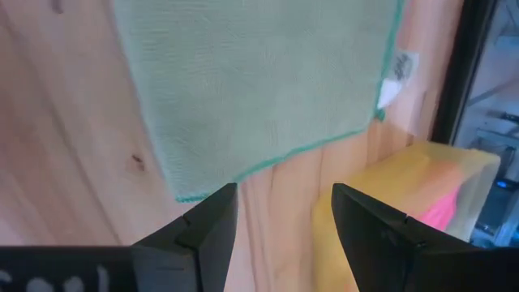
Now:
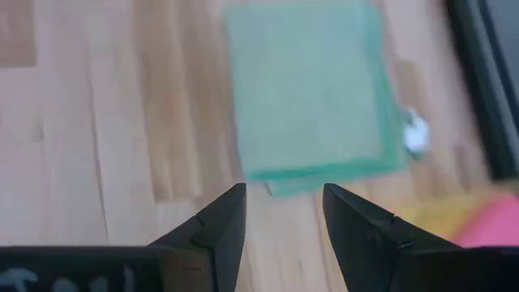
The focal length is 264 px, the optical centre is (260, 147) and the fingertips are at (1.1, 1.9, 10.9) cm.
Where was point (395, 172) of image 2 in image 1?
[353, 136]
